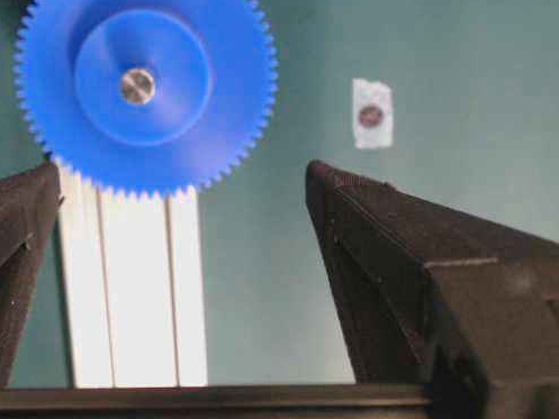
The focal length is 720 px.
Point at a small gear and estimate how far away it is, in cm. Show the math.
Position in the image: (145, 70)
Opposite edges: (16, 69), (276, 69)
Size in the image = 276 - 16 = 260 px
Physical size ≈ 9.8 cm
Depth = focal length × physical size / size in the image = 720 × 9.8 / 260 = 27.1 cm
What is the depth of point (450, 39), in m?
0.32
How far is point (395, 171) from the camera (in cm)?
33.7
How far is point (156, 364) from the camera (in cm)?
34.0
